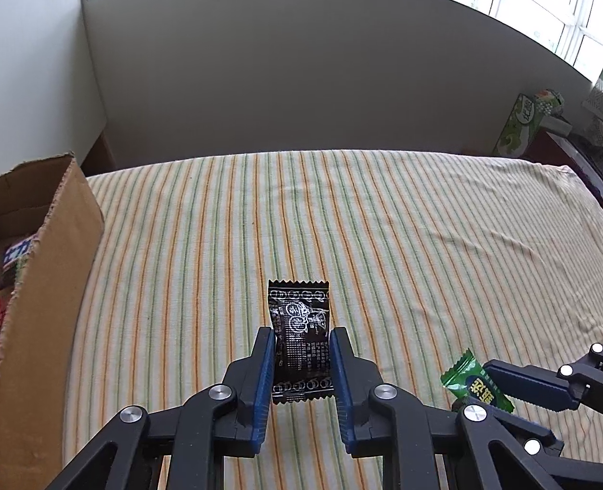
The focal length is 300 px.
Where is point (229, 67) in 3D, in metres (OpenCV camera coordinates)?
(-0.148, -0.367, 0.520)

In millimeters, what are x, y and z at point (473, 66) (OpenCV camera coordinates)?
(435, -463, 559)

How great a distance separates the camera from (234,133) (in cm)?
64.5

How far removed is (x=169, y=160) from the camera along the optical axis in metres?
0.663

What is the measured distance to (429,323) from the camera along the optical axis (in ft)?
0.521

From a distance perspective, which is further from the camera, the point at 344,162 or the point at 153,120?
the point at 153,120

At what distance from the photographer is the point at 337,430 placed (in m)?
0.120

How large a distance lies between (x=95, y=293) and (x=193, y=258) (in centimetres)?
7.1

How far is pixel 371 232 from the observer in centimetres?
19.8

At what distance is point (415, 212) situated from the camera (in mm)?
215

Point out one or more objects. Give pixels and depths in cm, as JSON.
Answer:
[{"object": "green packet", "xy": [474, 380], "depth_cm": 11.9}, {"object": "black snack packet", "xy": [302, 340], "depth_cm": 11.5}, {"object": "open cardboard box", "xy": [48, 287], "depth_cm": 10.9}, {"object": "striped tablecloth", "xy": [404, 248], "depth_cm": 19.3}, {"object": "green carton", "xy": [525, 125], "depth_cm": 63.3}]

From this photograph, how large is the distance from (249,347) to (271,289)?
0.042 m

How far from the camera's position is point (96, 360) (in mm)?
127

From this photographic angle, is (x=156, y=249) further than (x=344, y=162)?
No

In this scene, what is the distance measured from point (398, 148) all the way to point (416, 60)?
260 millimetres

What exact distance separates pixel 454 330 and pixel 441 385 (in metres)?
0.037

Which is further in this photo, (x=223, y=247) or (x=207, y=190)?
(x=207, y=190)

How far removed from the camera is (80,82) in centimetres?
39.5
